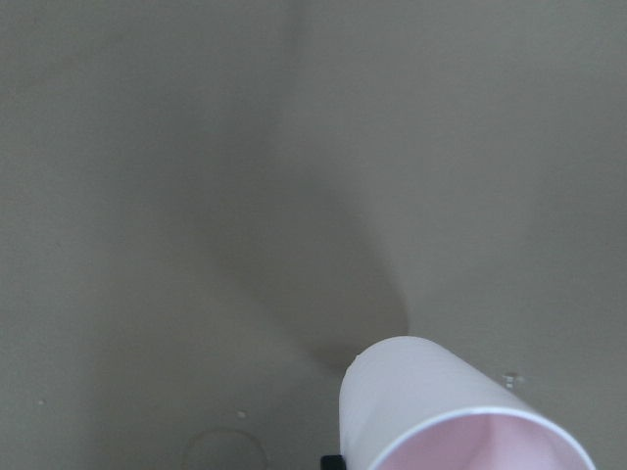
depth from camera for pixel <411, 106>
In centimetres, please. 22.2
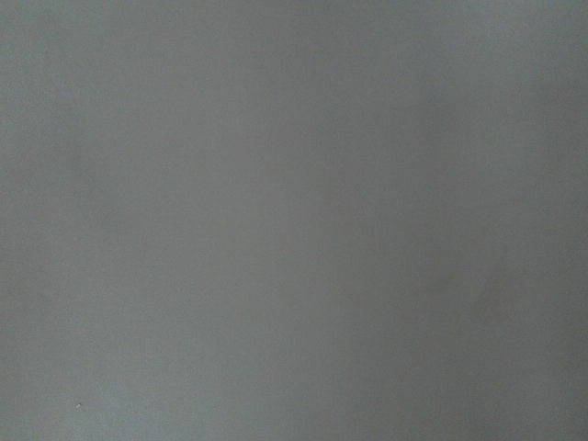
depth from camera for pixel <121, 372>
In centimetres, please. 36.5
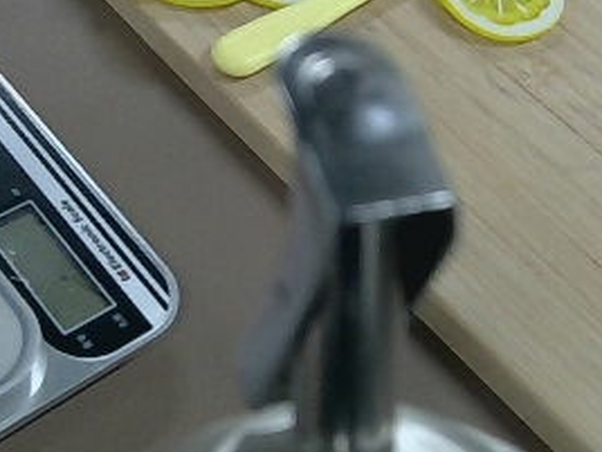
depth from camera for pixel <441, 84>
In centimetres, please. 44.3
